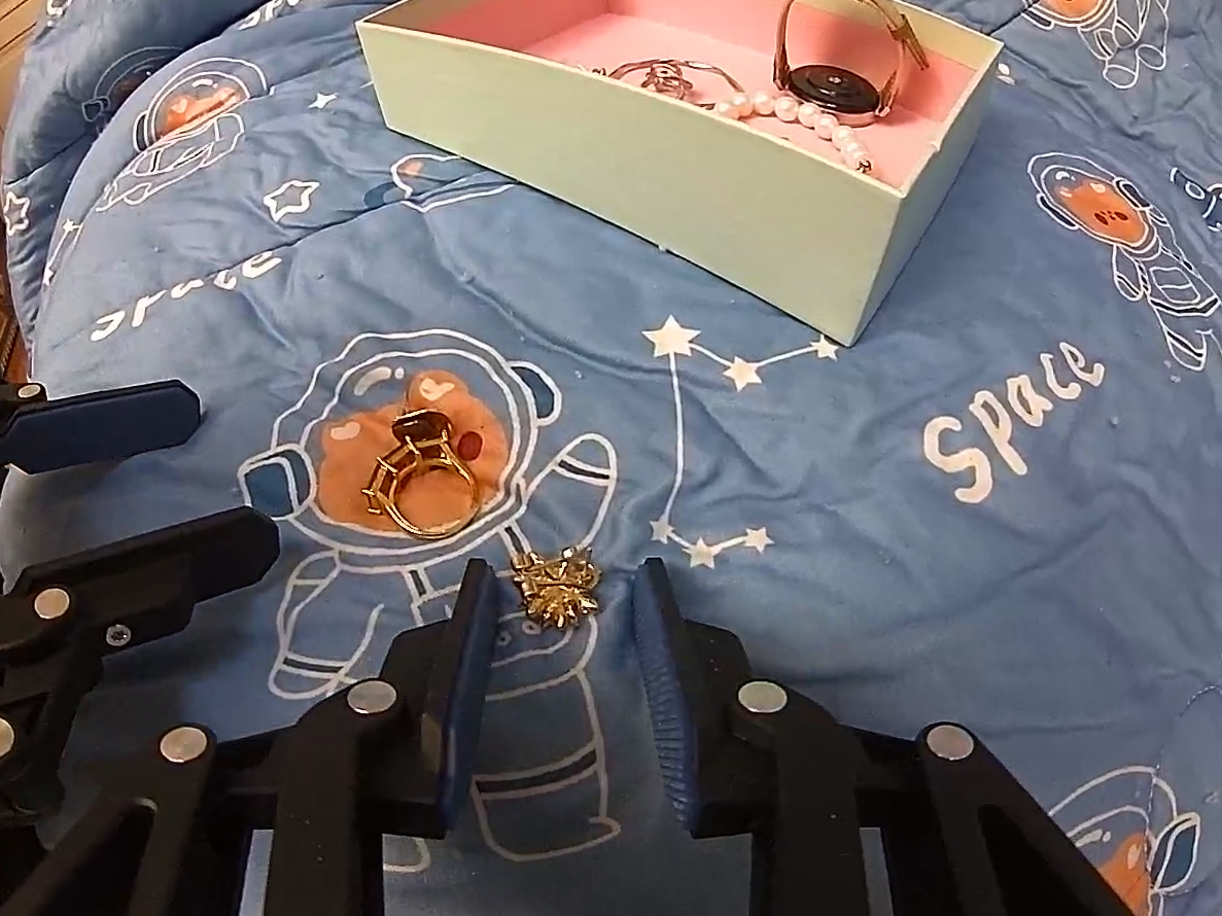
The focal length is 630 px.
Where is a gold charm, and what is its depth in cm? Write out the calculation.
Position in the image: (554, 587)
Endpoints: (520, 594), (596, 584)
Span in pixels = √((596 − 520)² + (594 − 584)²) = 77 px
Actual span ≈ 1.5 cm
Distance from the camera = focal length × actual span ÷ span in pixels = 630 × 1.5 ÷ 77 = 12.3 cm
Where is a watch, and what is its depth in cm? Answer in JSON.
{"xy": [834, 90], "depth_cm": 21.0}
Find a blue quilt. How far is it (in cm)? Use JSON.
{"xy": [1080, 508], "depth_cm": 11.4}
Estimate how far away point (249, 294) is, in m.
0.18
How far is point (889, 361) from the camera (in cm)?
14.5
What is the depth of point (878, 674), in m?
0.10
